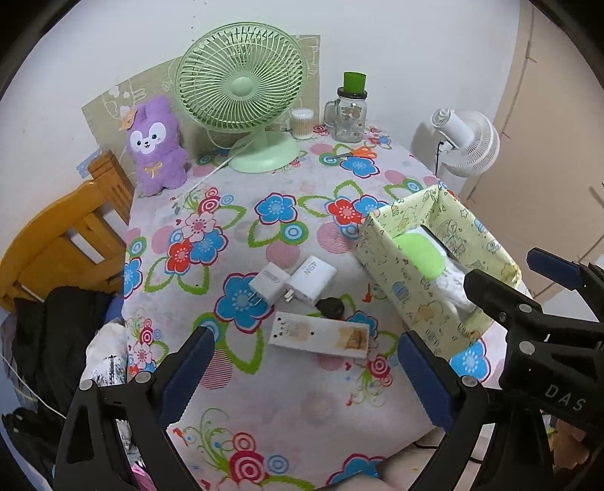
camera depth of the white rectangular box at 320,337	10.7 in
